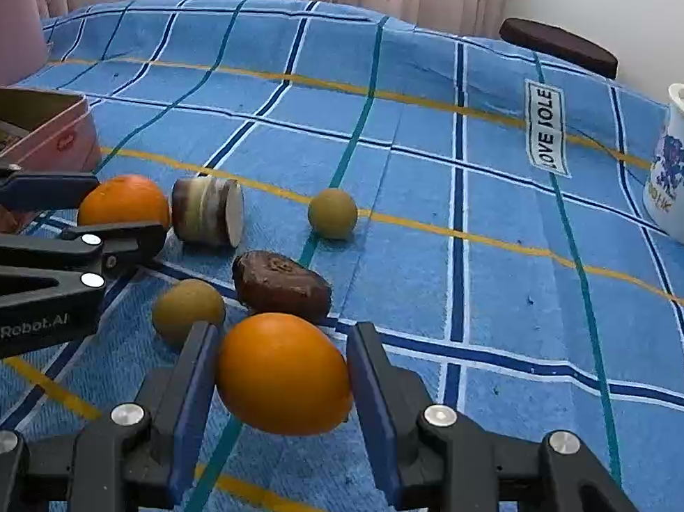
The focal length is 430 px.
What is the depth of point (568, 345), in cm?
15.5
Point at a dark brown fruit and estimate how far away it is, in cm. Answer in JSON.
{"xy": [272, 282], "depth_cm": 16.1}
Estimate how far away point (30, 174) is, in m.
0.17
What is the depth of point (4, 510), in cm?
4.5
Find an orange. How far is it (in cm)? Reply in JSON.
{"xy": [280, 373], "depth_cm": 10.4}
